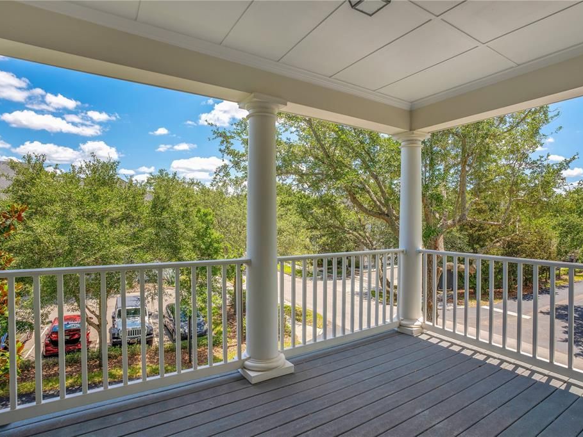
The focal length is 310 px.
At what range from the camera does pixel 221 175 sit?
9150mm

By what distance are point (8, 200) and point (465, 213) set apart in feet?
31.9

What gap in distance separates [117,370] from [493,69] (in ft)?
30.3

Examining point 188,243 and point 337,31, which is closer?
point 337,31

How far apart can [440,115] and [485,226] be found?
7.02 metres

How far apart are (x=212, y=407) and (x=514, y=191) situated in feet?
26.1

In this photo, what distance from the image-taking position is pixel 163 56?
207cm

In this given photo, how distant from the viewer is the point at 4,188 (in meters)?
6.39

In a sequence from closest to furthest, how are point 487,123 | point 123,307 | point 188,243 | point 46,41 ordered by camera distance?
point 46,41, point 123,307, point 487,123, point 188,243

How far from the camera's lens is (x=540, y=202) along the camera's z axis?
7.17 meters

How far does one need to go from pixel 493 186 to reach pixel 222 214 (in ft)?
23.4

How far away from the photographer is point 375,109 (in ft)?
10.3

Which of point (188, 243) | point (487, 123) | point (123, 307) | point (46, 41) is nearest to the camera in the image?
point (46, 41)

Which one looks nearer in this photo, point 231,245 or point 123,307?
point 123,307

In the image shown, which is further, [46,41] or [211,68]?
[211,68]

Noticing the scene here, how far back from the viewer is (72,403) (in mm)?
1969

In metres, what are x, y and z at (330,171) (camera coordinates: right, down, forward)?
(0.92, -1.11, 7.34)

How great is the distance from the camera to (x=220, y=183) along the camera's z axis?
9283 millimetres

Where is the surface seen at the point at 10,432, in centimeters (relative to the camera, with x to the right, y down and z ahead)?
(-160, 122, 178)

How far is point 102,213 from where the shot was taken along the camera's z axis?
24.2 ft

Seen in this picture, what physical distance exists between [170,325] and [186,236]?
111 inches

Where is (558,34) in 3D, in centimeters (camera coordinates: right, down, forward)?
(178, -122, 208)

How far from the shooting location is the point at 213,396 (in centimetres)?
221
